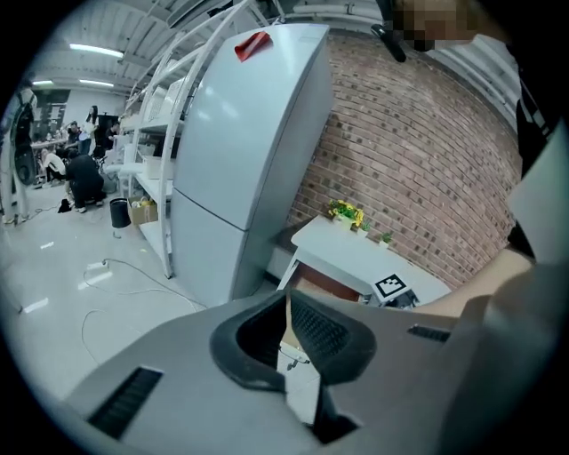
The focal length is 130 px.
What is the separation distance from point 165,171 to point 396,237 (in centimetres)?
143.0

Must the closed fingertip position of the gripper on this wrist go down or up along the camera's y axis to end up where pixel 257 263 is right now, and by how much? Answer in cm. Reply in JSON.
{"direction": "down", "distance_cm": 16.3}

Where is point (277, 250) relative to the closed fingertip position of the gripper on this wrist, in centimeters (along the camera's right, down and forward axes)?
(-6.3, 14.6, 98.5)

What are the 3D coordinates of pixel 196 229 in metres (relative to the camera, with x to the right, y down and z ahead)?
(-0.399, 0.016, 0.541)

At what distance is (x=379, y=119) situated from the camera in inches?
25.00

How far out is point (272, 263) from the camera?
44.82 inches

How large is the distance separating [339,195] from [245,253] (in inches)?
27.52

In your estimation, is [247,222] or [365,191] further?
[365,191]

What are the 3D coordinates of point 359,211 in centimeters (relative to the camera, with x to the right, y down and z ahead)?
(45.3, -9.1, 74.5)

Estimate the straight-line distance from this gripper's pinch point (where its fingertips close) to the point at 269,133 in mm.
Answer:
394

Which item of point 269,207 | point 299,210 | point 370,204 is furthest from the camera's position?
point 299,210

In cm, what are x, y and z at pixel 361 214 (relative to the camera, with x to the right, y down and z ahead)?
(46.1, -6.9, 73.9)

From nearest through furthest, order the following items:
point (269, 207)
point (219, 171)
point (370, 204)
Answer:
1. point (219, 171)
2. point (269, 207)
3. point (370, 204)

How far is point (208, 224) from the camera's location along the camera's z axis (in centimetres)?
49.9

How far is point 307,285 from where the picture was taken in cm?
55.0

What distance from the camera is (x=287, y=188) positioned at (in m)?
0.667

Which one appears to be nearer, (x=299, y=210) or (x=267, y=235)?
(x=267, y=235)

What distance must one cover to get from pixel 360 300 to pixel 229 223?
21.93 inches

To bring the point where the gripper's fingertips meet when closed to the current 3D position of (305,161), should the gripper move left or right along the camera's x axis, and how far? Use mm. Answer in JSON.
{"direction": "right", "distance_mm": 112}

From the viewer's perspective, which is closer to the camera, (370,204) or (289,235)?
(370,204)

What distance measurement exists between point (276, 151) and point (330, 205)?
56.6 cm

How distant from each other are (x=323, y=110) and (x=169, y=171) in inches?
44.30

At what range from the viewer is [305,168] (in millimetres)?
785

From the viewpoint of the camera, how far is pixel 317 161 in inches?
33.67

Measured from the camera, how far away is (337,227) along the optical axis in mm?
791

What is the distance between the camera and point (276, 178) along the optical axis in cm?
48.5

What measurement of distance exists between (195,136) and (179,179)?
8.48 inches
